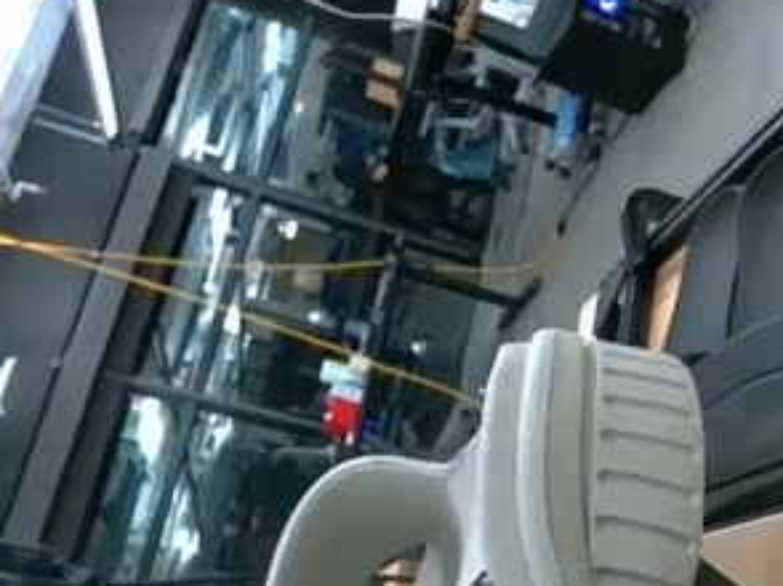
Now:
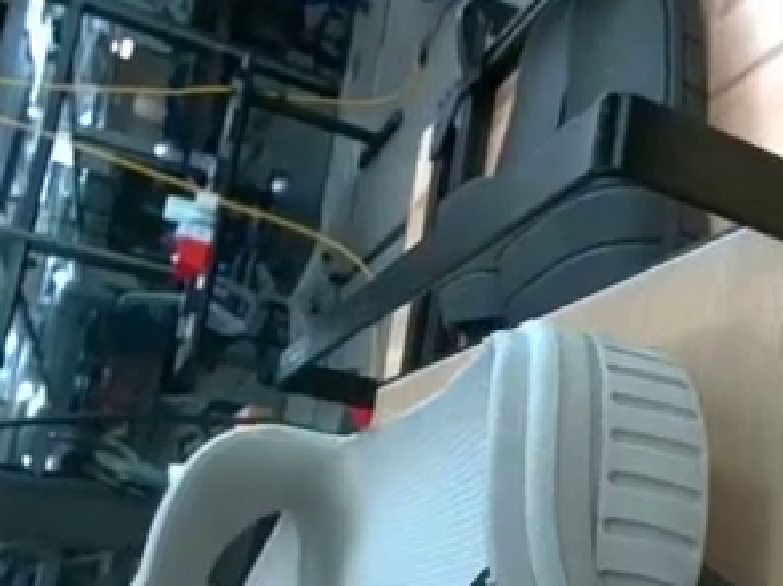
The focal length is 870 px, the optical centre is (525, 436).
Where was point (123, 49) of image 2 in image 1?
[288, 230]
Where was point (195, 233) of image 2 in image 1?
[347, 393]
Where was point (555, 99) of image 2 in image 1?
[725, 282]
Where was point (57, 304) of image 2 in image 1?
[215, 458]
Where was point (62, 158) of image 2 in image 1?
[231, 327]
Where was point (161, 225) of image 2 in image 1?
[316, 385]
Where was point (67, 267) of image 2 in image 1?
[226, 423]
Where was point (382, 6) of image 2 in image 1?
[521, 184]
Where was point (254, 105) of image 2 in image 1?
[405, 276]
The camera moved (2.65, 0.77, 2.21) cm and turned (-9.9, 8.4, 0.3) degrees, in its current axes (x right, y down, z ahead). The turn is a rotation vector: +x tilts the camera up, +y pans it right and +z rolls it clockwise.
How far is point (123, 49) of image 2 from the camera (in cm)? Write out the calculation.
Same point in image 1: (288, 230)
Lens distortion: small
Without the rotation = (288, 230) rotated by (9.9, -8.4, -0.3) degrees = (123, 48)
Shift in y = 48 - 49 = -1 px, too small to triangulate
Estimated depth ≈ 441.8 cm
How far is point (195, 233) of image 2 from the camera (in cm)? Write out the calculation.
Same point in image 1: (347, 393)
Lens distortion: small
Without the rotation = (347, 393) rotated by (9.9, -8.4, -0.3) degrees = (202, 235)
Shift in x = 202 - 195 = 7 px, too small to triangulate
Estimated depth ≈ 430.0 cm
